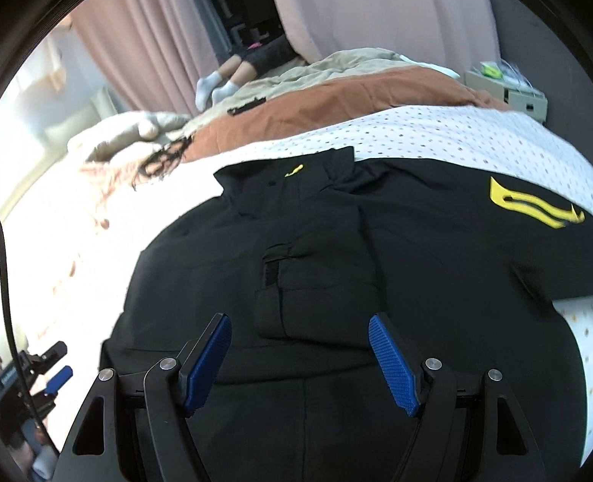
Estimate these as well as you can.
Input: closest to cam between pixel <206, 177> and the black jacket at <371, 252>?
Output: black jacket at <371, 252>
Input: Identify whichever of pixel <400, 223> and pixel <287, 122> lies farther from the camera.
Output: pixel <287, 122>
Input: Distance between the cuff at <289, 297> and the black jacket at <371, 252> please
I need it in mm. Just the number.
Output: 88
